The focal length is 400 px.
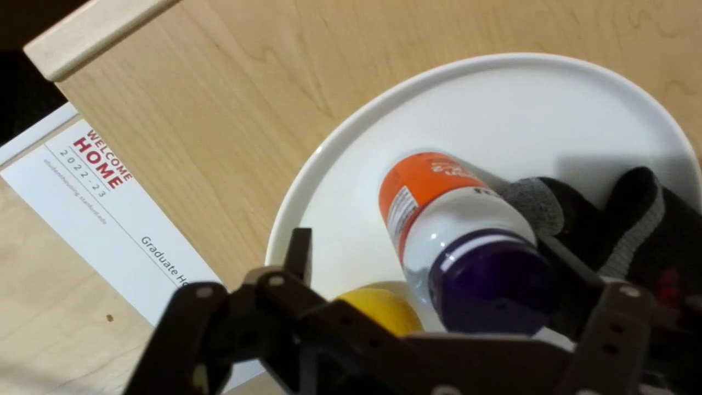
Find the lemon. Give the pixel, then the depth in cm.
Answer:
[379, 308], 21.2 cm

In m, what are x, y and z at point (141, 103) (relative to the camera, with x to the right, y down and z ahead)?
(-0.107, -0.049, 0.205)

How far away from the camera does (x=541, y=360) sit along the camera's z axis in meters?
0.090

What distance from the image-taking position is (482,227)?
5.55 inches

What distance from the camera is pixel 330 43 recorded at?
0.202 metres

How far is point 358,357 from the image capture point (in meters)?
0.080

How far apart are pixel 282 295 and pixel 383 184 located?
12.5 cm

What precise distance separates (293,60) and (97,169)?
0.466 feet

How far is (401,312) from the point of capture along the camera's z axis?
213 millimetres

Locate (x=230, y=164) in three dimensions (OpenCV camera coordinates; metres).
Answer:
(-0.067, -0.020, 0.221)

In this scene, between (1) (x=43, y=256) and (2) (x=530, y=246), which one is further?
(1) (x=43, y=256)

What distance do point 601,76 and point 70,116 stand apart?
0.949ft

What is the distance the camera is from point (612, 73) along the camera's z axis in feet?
0.657

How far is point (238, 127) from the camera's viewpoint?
0.214m

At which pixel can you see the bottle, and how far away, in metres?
(463, 222), 0.146 metres

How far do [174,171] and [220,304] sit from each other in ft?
0.460

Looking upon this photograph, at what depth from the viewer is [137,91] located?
0.203 meters

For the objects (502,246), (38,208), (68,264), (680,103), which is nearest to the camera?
(502,246)

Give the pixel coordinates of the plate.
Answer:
(549, 93)

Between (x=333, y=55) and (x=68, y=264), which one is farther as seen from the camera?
(x=68, y=264)
